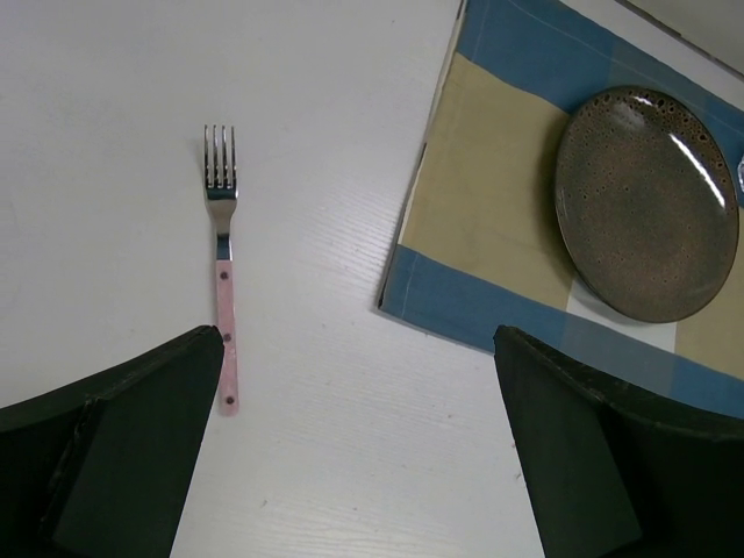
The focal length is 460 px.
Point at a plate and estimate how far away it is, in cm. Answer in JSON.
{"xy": [645, 204], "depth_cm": 46.8}
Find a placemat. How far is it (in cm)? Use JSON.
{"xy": [488, 221], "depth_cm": 41.5}
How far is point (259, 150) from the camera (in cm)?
36.3
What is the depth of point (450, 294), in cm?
39.6
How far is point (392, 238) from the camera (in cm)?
38.8
